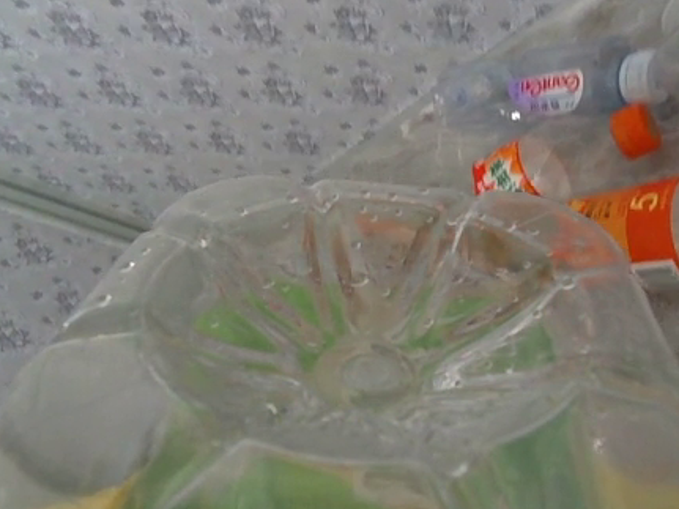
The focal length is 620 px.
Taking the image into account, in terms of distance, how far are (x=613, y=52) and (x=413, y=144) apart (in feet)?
0.78

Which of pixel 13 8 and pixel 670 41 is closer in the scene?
pixel 670 41

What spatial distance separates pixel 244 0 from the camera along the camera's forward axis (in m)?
0.53

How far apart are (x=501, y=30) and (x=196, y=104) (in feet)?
1.05

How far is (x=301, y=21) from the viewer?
0.55 metres

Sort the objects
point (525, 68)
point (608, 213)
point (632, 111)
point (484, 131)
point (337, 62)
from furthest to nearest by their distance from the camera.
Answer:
point (337, 62), point (484, 131), point (525, 68), point (632, 111), point (608, 213)

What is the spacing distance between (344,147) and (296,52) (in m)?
0.15

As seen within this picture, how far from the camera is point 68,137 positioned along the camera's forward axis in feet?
2.35

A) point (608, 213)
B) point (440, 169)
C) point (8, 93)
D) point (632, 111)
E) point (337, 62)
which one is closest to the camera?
point (608, 213)

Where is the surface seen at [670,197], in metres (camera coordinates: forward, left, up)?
(0.296, -0.161, 0.028)

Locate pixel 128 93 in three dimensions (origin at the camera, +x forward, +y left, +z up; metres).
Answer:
(0.645, 0.222, 0.169)

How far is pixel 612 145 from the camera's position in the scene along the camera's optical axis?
37.4 cm

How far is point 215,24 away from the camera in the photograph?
0.56 meters

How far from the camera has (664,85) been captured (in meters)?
0.34

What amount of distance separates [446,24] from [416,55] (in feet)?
0.15

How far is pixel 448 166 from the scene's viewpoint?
53.8 cm

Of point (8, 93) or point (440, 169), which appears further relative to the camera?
point (8, 93)

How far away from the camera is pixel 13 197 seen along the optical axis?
0.80 meters

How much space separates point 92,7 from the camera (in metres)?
0.55

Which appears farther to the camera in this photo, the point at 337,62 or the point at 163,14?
the point at 337,62

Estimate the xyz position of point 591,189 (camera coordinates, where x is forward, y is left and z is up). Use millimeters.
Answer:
(380, -157, 40)

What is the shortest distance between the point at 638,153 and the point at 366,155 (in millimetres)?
333

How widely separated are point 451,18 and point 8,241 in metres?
0.61
